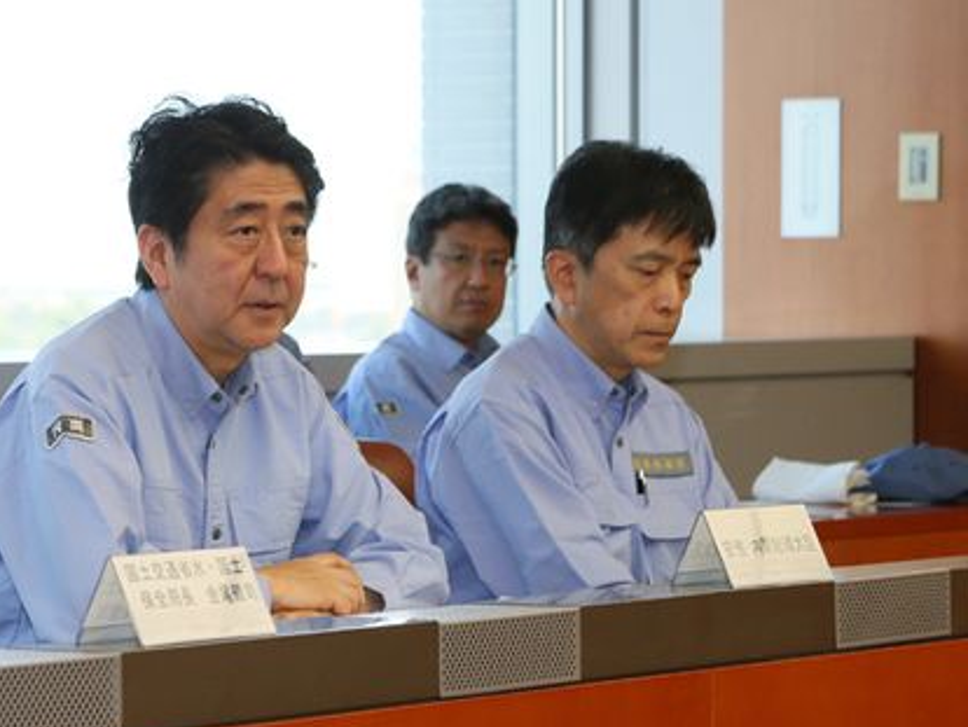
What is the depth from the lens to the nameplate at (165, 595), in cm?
255.0
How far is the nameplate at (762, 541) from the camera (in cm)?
322.9
